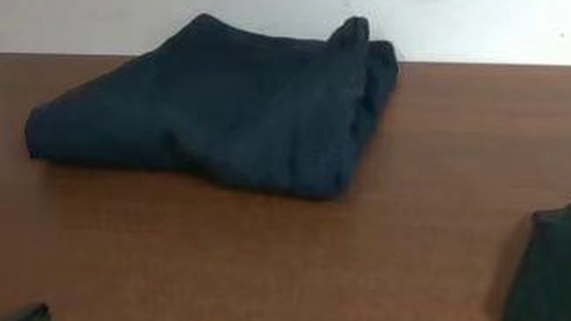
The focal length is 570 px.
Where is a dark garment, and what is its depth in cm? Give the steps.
Position in the image: (245, 108)
Edges: (43, 104), (383, 108)
Size in the image = √((383 - 43)² + (108 - 104)²) = 340 px
True size ≈ 28.3 cm
Depth = focal length × true size / size in the image = 570 × 28.3 / 340 = 47.4 cm
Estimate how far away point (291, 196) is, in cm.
42.1
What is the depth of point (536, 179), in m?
0.433
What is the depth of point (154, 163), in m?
0.446
